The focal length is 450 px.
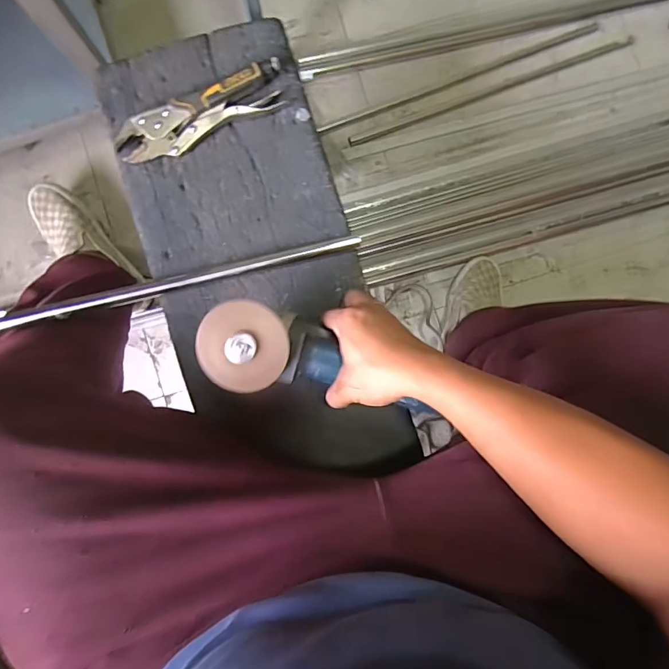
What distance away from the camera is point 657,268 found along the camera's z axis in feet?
3.184

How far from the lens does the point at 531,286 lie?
96.8cm

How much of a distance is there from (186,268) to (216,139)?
0.528ft

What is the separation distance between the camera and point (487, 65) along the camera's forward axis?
38.74 inches

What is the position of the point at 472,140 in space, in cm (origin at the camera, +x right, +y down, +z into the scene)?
(29.7, -41.7, 96.4)

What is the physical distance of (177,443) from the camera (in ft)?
1.600

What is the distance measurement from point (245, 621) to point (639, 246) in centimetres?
107.0

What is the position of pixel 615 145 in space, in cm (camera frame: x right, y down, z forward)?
(61.3, -41.2, 98.3)

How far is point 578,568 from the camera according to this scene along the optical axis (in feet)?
1.107

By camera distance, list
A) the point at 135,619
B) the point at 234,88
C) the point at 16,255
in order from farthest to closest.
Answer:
1. the point at 16,255
2. the point at 234,88
3. the point at 135,619

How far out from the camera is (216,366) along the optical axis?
0.455m

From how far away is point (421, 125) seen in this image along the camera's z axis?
38.11 inches

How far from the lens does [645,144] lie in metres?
0.982

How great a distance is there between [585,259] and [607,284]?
6.9 centimetres

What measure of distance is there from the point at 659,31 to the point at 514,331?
0.877m

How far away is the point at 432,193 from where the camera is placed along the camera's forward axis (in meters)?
0.939

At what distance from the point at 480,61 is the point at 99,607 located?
1147 millimetres

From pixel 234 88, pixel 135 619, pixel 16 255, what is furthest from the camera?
pixel 16 255

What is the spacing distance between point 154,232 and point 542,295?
0.796 metres

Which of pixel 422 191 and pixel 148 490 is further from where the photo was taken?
pixel 422 191

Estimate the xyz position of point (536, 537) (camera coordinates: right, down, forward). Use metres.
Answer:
(0.162, 0.162, 0.359)

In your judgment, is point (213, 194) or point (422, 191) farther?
point (422, 191)
